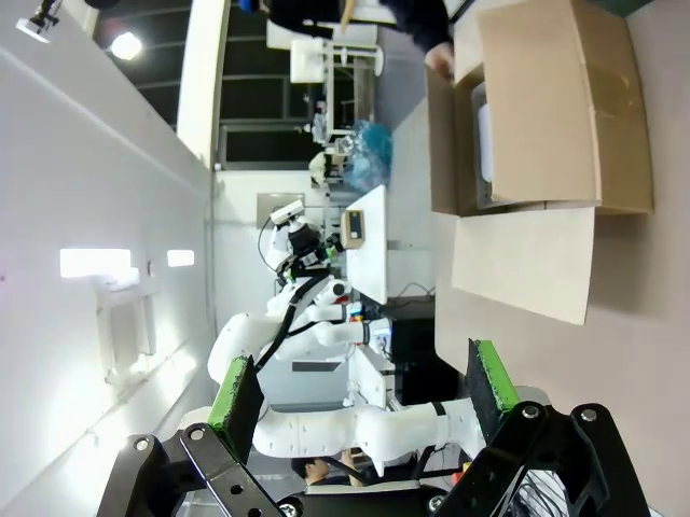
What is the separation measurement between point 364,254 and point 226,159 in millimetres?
3284

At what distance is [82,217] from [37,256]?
523 millimetres

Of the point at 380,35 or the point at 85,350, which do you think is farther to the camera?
the point at 380,35

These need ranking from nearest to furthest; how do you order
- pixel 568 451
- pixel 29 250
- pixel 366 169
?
pixel 568 451, pixel 29 250, pixel 366 169

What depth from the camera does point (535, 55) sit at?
38.0 cm

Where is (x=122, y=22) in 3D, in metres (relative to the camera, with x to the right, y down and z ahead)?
(-2.842, -3.105, 3.701)

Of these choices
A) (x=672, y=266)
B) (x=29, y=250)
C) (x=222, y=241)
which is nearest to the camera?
(x=672, y=266)

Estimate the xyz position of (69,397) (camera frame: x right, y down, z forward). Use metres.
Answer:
(-1.537, 0.734, 1.706)

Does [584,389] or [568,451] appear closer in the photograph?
[568,451]

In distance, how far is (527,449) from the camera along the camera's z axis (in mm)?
86

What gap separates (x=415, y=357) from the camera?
217.8 centimetres

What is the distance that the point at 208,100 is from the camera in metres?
4.163

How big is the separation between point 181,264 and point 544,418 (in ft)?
13.863

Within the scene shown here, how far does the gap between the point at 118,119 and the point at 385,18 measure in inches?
78.03

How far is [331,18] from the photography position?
8.844 feet

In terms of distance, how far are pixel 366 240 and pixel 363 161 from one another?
1.850m

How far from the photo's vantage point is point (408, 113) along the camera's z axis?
3450mm

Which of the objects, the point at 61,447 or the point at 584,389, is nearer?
the point at 584,389

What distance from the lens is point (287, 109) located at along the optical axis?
4.679m

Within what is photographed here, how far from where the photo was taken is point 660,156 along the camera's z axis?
1.083ft

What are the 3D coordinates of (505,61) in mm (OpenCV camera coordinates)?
(201, -258, 421)

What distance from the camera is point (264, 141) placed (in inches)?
190.27

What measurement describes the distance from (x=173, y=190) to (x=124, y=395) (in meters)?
2.085
